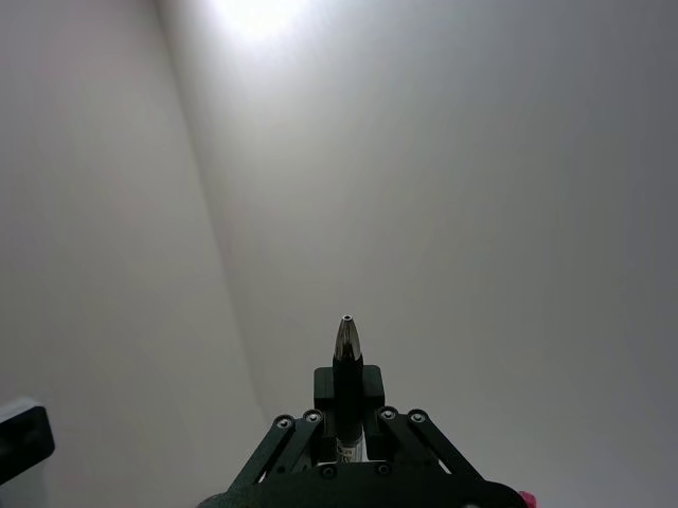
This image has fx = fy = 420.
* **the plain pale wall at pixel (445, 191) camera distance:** 20.0 inches
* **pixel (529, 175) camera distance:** 16.9 inches
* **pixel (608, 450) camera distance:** 16.1 inches
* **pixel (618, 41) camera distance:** 13.9 inches
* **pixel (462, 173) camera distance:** 19.2 inches
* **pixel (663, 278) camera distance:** 13.9 inches
